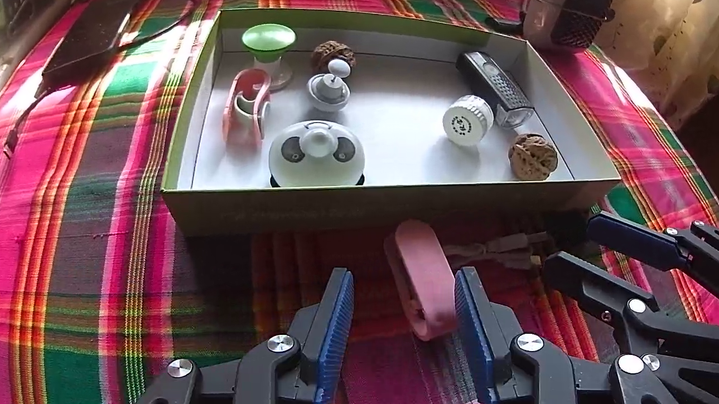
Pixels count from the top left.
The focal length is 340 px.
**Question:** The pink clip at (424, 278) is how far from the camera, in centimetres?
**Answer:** About 13 cm.

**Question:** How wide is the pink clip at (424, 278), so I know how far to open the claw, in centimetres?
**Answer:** 2 cm wide.

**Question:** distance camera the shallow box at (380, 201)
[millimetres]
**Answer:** The camera is 137 mm from the shallow box at (380, 201).

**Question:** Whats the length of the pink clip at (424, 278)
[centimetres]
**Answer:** I make the pink clip at (424, 278) about 5 cm.

